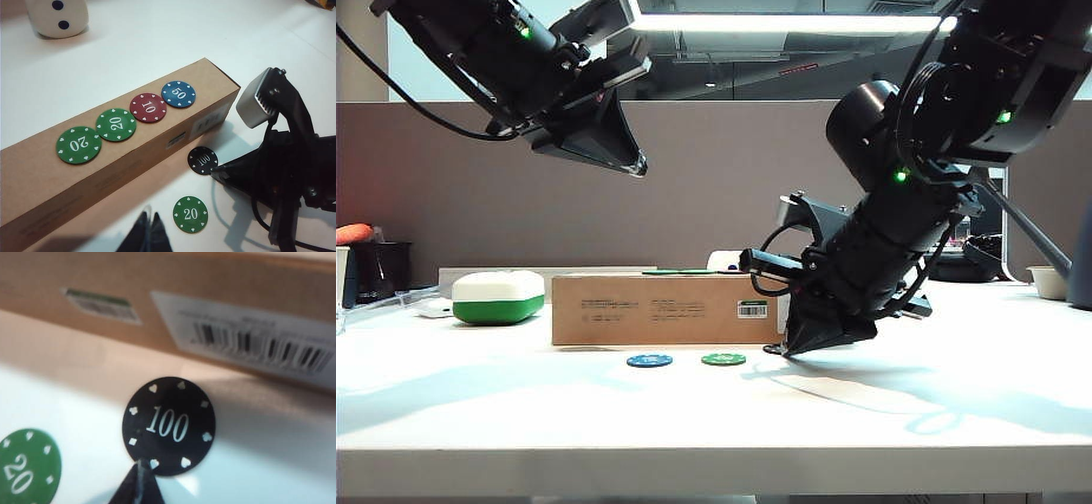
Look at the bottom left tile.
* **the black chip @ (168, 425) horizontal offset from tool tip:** Right 0.9 cm.
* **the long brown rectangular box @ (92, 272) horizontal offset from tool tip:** Left 1.2 cm.
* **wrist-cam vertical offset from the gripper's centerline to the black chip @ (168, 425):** Up 0.2 cm.
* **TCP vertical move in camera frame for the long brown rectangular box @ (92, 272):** Up.
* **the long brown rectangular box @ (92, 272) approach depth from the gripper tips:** 1.3 cm.
